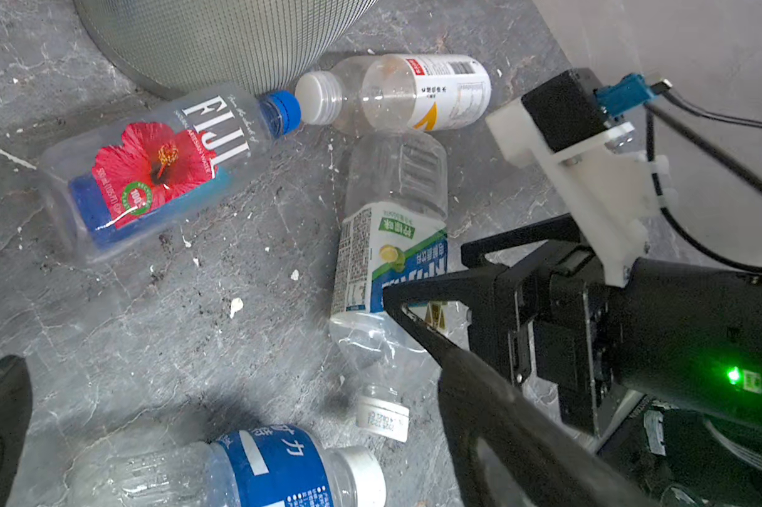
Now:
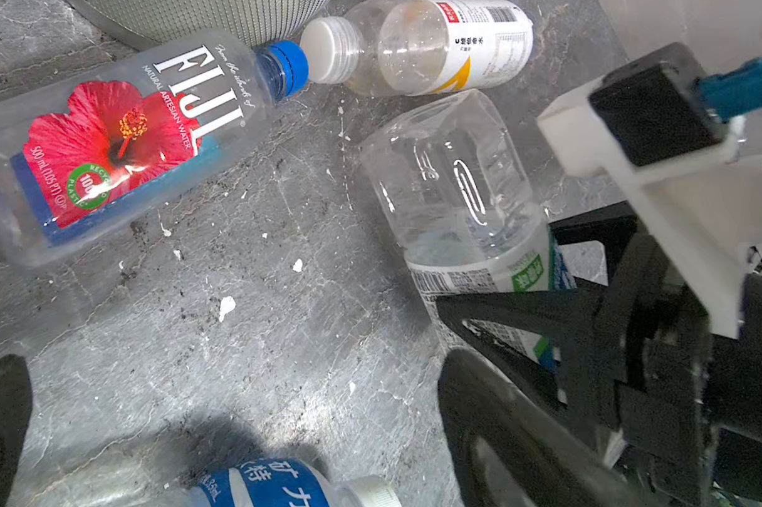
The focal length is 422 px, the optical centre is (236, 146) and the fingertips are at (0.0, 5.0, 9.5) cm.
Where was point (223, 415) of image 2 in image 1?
[233, 394]
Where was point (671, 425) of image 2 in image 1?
[568, 352]
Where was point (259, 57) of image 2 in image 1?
[261, 104]
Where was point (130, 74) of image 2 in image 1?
[163, 117]
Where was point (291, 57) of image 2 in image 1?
[287, 104]
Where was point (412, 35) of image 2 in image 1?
[386, 86]
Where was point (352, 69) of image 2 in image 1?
[337, 113]
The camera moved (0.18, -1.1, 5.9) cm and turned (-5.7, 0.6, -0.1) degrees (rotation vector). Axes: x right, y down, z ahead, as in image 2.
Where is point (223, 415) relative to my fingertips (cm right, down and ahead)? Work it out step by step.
Match in image 1: (233, 394)
Lens distortion: small
Without the rotation = (233, 394) rotated by (5.7, -0.6, 0.1) degrees = (228, 340)
Parallax in y = 340 − 415 = -75 px
Pixels from centre = 340 − 146 = 194 px
Depth = (focal length × move down − pixels from centre × move ahead) ÷ parallax = (422 × (-1.1) − 194 × 5.9) ÷ (-75) = (-464.2 − 1144.6) ÷ (-75) = -1608.8 ÷ (-75) = 21.5 cm
Right of the camera ≈ -0.6 cm
Down from the camera ≈ 12.8 cm
Offset = (right, down, depth) − fingertips = (-0.6, 12.8, 21.5) − (0.0, 5.0, 9.5) = (-0.6, 7.8, 12.0) cm
Between the fingers? no
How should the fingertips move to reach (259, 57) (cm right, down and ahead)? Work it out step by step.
Match in image 1: (261, 104)
Lens distortion: small
Without the rotation = (261, 104) rotated by (5.7, -0.6, 0.1) degrees = (257, 61)
Parallax in y = 61 − 57 = 4 px, too small to triangulate
Estimated depth ≈ 24.0 cm
Right of the camera ≈ 1.3 cm
Down from the camera ≈ -4.8 cm
Offset = (right, down, depth) − fingertips = (1.3, -4.8, 24.0) − (0.0, 5.0, 9.5) = (1.3, -9.8, 14.5) cm
Between the fingers? no
